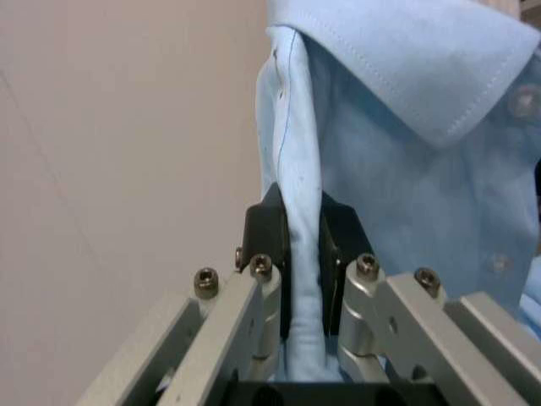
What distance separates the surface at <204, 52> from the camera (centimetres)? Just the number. 72.5
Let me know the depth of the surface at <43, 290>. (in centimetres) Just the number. 45.3
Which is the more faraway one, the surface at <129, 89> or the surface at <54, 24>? surface at <129, 89>
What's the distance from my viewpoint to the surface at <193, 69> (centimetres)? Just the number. 69.7
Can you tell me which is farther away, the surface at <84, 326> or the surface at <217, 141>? surface at <217, 141>
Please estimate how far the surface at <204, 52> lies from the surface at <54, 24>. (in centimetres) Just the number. 32.6
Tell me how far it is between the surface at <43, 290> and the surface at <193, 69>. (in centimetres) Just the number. 47.8
